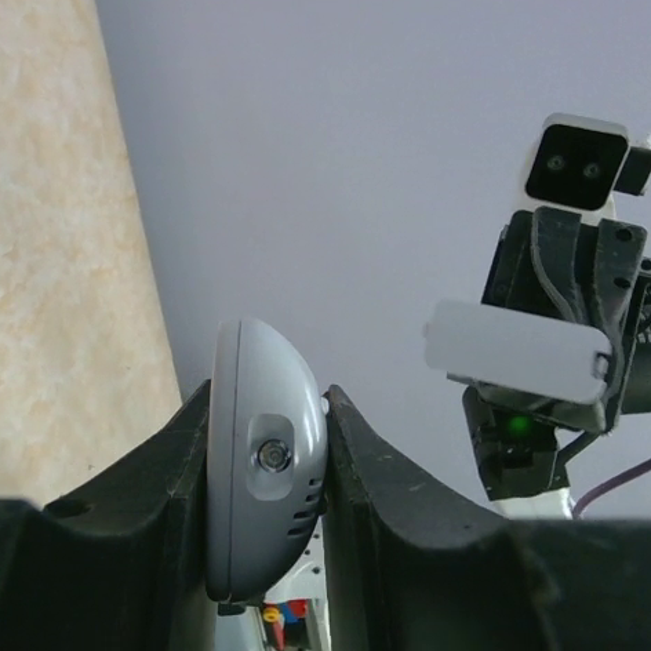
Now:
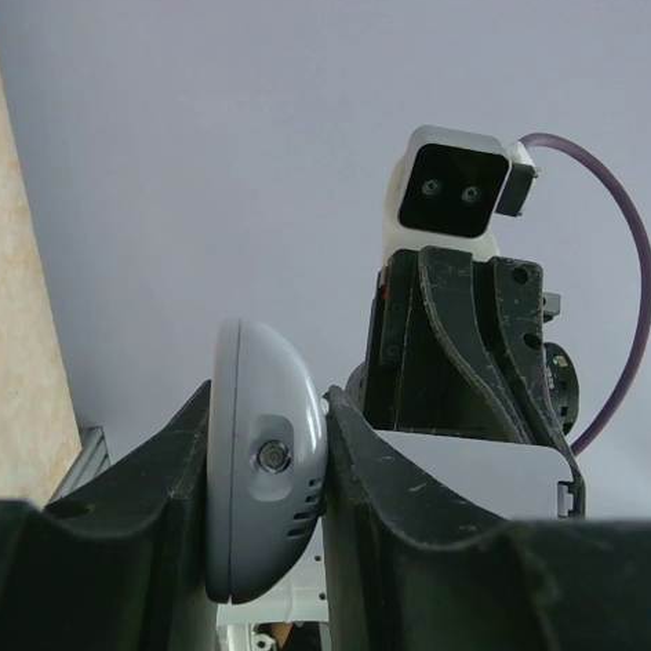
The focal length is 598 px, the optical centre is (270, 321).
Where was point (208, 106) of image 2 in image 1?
[304, 91]
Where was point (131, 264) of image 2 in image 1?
[231, 248]
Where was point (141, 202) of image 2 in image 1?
[240, 187]
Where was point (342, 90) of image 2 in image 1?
[439, 66]
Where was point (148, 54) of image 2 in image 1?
[245, 44]
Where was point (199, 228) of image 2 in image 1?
[295, 211]
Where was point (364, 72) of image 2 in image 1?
[462, 46]
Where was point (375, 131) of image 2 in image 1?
[474, 106]
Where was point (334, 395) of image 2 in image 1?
on the gripper
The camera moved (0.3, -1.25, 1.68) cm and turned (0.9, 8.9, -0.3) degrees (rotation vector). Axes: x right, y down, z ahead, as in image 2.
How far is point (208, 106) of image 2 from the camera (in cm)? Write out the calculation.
Same point in image 1: (304, 91)
Lens distortion: small
Without the rotation = (304, 91) rotated by (-0.9, -8.9, 0.3) degrees = (212, 101)
Shift in y = 101 - 106 = -5 px, too small to triangulate
Depth by eye: about 73.3 cm
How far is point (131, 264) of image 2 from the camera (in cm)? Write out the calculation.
Same point in image 1: (231, 248)
Lens distortion: small
Without the rotation = (231, 248) rotated by (-0.9, -8.9, 0.3) degrees = (137, 256)
Shift in y = 256 - 264 = -8 px, too small to triangulate
Depth by eye: about 79.1 cm
